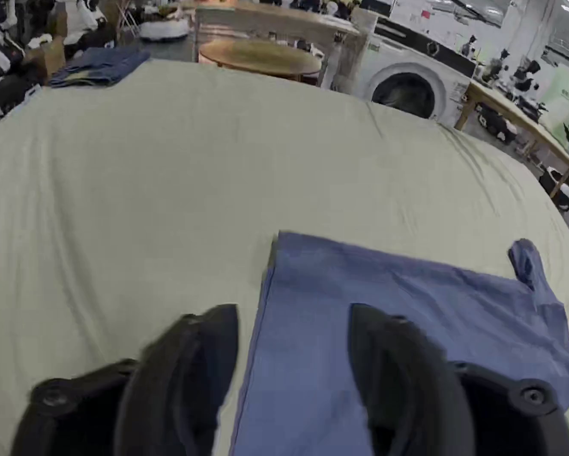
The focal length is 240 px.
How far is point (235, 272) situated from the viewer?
0.827 ft

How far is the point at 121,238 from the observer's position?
9.41 inches

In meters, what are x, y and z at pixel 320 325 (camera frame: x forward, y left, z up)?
(0.230, -0.035, -0.097)

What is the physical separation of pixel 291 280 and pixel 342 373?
0.354ft

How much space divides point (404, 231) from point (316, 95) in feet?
1.504

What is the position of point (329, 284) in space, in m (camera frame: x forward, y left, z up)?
(0.257, -0.048, -0.062)

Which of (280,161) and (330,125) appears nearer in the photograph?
(280,161)

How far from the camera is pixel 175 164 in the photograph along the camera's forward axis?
0.325 m

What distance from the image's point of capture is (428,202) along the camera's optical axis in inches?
15.57

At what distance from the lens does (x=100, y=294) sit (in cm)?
19.8

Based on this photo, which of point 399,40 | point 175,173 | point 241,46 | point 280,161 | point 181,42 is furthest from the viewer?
point 181,42

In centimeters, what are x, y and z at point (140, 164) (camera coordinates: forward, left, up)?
(30.8, 21.0, 8.7)

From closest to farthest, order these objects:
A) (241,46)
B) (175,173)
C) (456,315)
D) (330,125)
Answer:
1. (456,315)
2. (175,173)
3. (330,125)
4. (241,46)

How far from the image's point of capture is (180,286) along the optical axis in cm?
22.8

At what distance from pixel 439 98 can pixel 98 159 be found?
4.448 ft

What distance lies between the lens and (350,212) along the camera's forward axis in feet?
1.113

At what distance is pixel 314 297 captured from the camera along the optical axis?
0.805ft

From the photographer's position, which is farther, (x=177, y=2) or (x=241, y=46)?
(x=241, y=46)

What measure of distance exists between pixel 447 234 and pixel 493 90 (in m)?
1.545

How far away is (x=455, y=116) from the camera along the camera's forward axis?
1008 mm

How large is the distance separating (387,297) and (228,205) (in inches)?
8.69

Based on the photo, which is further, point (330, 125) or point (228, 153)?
point (330, 125)

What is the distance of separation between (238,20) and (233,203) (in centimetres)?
108.5
